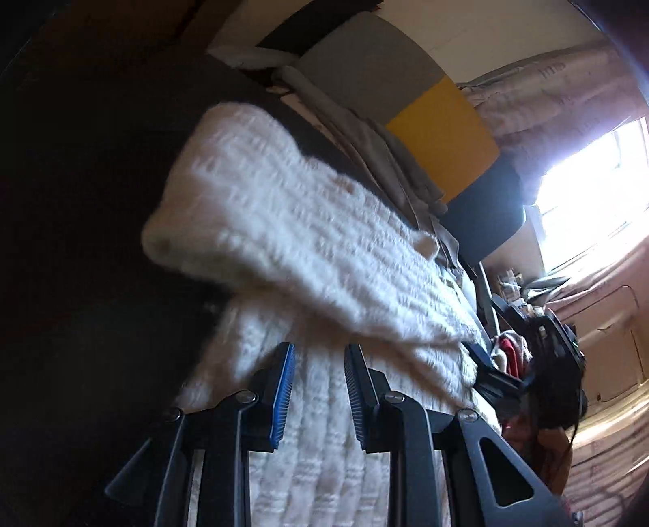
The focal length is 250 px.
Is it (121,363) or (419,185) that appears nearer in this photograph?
(121,363)

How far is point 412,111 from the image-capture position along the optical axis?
66.1 centimetres

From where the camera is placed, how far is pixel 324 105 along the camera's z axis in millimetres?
553

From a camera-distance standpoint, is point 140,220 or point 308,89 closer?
point 140,220

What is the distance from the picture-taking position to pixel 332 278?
0.428 ft

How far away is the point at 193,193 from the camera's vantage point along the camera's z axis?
87 millimetres

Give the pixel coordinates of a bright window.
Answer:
(592,202)

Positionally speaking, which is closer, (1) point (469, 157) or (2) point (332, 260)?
(2) point (332, 260)

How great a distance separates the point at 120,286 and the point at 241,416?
8.3 centimetres

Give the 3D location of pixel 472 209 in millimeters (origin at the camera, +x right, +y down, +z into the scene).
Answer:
(621, -290, 840)

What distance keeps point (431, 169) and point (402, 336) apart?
0.824m

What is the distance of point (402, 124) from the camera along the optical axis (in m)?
0.689

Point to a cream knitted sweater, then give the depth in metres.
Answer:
(308, 251), 0.127 metres

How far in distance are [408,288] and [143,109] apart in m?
0.272

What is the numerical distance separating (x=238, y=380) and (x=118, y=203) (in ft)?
0.379

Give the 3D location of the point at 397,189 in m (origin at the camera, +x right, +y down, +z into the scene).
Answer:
(0.217, -0.254, 0.634)

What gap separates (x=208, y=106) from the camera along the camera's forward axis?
0.589ft

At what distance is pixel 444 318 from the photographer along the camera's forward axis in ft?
0.701

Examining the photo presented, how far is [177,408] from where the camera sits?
0.218 ft
